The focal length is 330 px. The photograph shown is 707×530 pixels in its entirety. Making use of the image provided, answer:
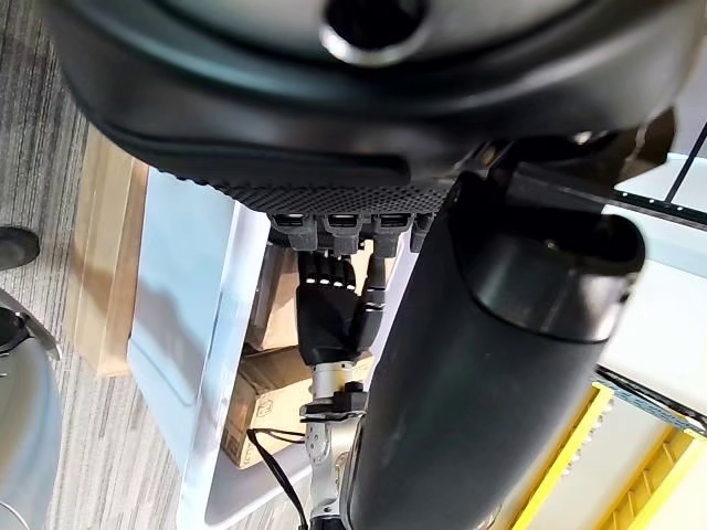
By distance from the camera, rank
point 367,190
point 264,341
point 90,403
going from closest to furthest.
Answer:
point 367,190
point 264,341
point 90,403

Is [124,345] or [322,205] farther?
[124,345]

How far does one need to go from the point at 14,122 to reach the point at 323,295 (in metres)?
0.54

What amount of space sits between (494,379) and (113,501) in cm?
116.1

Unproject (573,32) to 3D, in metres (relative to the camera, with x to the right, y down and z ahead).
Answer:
(0.020, -0.025, 0.033)

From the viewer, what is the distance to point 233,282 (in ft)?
0.96

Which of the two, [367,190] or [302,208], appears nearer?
[367,190]

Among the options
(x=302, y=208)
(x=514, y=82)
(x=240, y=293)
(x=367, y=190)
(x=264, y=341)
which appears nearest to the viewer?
(x=514, y=82)

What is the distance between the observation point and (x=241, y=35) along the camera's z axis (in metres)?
0.04

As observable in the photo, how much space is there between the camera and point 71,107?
1.685 feet

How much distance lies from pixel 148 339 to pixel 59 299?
0.27 meters

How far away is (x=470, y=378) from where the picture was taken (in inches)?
2.30

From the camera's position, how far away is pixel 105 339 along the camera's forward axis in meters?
0.51

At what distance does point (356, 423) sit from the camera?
336mm

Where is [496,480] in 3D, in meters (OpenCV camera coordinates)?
(0.027, 0.043, 0.072)

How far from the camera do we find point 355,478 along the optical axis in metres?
0.10

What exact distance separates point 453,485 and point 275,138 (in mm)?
78

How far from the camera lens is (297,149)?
4.9 cm

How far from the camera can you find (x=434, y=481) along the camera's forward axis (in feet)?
0.25

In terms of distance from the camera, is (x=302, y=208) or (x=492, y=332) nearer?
(x=492, y=332)

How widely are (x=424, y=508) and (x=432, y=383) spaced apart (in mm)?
41

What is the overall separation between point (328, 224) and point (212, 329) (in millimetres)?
239

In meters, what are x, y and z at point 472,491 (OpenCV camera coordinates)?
(0.023, 0.047, 0.075)
